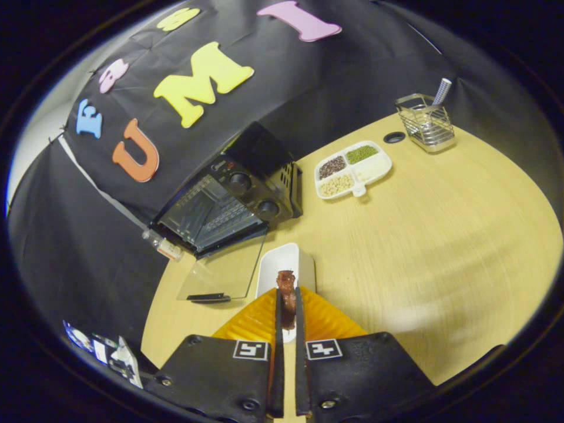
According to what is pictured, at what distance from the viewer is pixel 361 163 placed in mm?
351

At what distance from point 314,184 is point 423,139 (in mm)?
276

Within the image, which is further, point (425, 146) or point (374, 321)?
point (425, 146)

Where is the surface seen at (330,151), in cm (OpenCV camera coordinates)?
(13.7, -19.8, 50.3)

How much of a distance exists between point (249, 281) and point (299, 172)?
342 mm

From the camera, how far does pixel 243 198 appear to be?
0.33 metres

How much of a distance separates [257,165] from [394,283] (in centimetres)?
29.4

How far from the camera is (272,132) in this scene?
23.97 inches

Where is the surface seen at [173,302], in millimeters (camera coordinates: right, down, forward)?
(-358, 336, 466)

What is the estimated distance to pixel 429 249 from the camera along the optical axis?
0.18m

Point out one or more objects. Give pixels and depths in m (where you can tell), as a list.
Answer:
- white rectangular dish (278, 267)
- dark handle (209, 298): 0.303 m
- black toaster oven (237, 197): 0.325 m
- small bottle (162, 245): 0.634 m
- wooden table (437, 247): 0.173 m
- wire holder (426, 123)

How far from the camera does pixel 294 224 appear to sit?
0.38m

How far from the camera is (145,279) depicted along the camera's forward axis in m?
0.74

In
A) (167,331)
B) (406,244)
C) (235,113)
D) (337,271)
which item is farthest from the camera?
(235,113)

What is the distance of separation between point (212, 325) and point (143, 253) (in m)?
0.85

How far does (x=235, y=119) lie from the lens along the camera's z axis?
0.58m

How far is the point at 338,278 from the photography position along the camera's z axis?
23.8cm

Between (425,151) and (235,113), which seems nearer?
(425,151)
